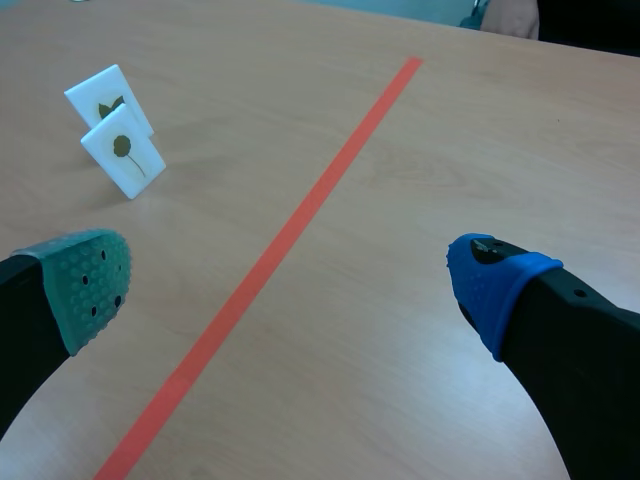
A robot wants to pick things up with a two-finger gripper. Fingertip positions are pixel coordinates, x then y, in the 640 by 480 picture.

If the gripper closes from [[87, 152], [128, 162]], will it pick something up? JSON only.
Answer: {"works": true}

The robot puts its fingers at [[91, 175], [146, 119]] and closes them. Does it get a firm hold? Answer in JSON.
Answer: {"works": true}

